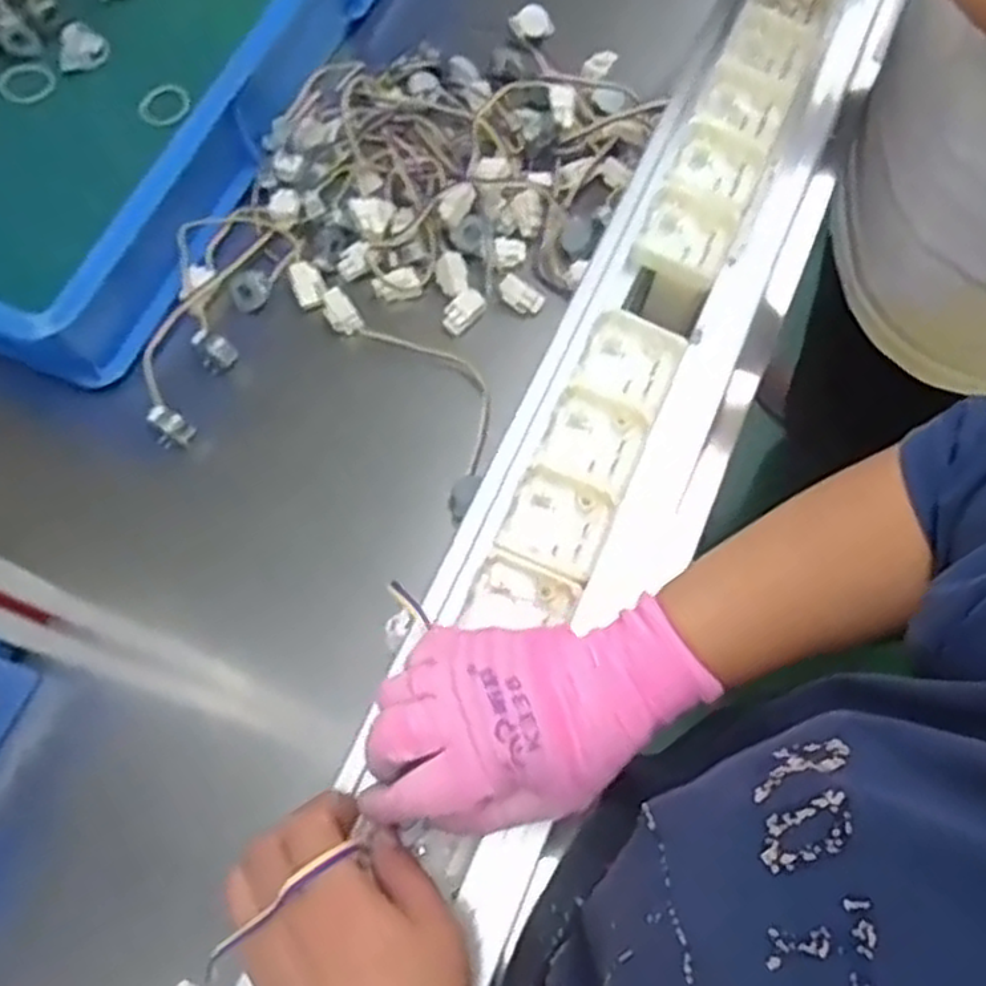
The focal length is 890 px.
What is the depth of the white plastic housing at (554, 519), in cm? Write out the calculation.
Endpoints: (512, 503), (602, 542)
Actual size ~ 5.0 cm
Size in the image = sqrt((602 - 512)**2 + (542 - 503)**2) = 98 px
Depth = focal length * actual size / size in the image = 890 * 5.0 / 98 = 45.4 cm
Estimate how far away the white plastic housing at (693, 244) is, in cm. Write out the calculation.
Endpoints: (710, 193), (672, 280)
Actual size ~ 5.4 cm
Size in the image = sqrt((710 - 672)**2 + (280 - 193)**2) = 95 px
Depth = focal length * actual size / size in the image = 890 * 5.4 / 95 = 50.6 cm
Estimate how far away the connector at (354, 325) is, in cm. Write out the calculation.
Endpoints: (330, 287), (469, 507)
Actual size ~ 18.3 cm
Size in the image = sqrt((469 - 330)**2 + (507 - 287)**2) = 260 px
Depth = focal length * actual size / size in the image = 890 * 18.3 / 260 = 62.6 cm
